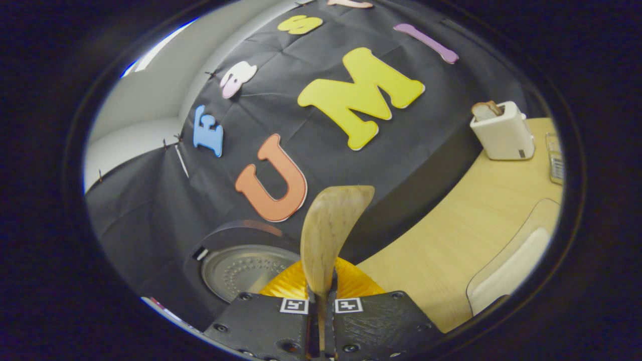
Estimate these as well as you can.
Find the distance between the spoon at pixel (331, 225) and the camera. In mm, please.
Around 87 mm

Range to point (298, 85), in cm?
Around 47.5 cm

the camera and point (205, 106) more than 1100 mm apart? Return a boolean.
False

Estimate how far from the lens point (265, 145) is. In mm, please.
Around 599 mm

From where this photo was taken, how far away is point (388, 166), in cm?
Around 48.1 cm

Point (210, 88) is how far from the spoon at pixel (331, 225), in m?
Around 1.084 m

